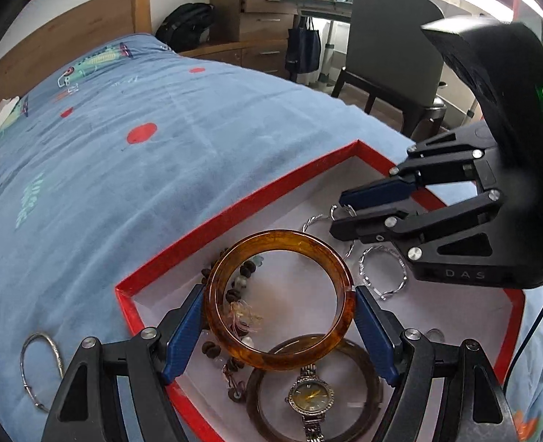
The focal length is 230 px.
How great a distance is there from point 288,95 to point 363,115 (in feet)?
0.40

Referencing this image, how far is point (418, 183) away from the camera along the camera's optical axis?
12.8cm

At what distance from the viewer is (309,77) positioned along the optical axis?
1.46m

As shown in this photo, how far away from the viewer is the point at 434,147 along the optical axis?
12.3cm

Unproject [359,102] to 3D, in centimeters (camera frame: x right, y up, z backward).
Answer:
(65.5, 90.3, -145.5)

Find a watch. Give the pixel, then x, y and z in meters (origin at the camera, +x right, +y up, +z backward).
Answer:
(311,393), at (0.020, -0.089, -0.091)

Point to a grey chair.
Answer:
(392,47)

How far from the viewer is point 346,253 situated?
15.1cm

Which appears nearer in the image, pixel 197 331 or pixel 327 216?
pixel 197 331

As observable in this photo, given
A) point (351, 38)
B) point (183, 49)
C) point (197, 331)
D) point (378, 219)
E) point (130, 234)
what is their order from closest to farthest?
point (197, 331) → point (378, 219) → point (130, 234) → point (351, 38) → point (183, 49)

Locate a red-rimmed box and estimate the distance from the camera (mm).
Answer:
(239,205), 130 mm

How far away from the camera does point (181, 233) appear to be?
0.15 metres

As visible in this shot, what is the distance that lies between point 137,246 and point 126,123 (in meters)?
0.24

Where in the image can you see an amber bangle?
[327, 348]

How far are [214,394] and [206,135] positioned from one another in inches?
9.16

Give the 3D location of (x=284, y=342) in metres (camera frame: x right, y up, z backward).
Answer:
(0.007, -0.067, -0.114)

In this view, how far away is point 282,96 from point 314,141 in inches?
5.33

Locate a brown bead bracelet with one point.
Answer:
(235, 293)

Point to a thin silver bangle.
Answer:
[39,366]

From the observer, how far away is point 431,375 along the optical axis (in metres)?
0.04

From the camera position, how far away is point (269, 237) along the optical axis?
0.13 meters

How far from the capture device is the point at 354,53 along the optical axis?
0.69 m

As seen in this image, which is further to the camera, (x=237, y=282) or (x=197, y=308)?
(x=237, y=282)
